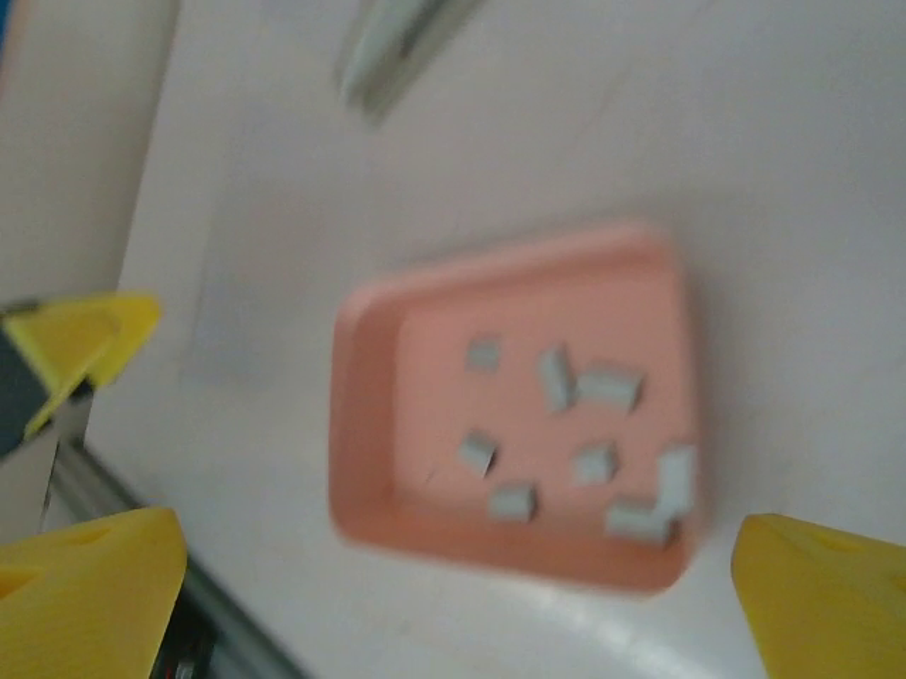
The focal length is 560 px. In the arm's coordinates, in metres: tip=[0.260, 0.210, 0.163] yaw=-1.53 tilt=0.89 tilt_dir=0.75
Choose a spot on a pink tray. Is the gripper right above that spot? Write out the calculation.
Pink tray: at (602, 290)
Going straight down, the gripper lands at: (706, 482)
Offset right in the image ≈ -0.039 m
Offset up in the image ≈ 0.081 m
Image right, in the arm's axes = (cos(yaw), sin(yaw)) = (cos(-1.53), sin(-1.53)) = (0.041, -0.999)
Image up, in the arm's axes = (-sin(yaw), cos(yaw)) = (0.999, 0.041)
Move = offset right × image right + offset up × image up = -0.039 × (0.041, -0.999) + 0.081 × (0.999, 0.041) = (0.079, 0.042) m
Goal = tip + move = (0.260, 0.210) + (0.079, 0.042) = (0.339, 0.252) m
Distance to move = √(0.079² + 0.042²) = 0.089 m
Lined up (within 0.02 m)? 0.089 ≥ 0.02, so no
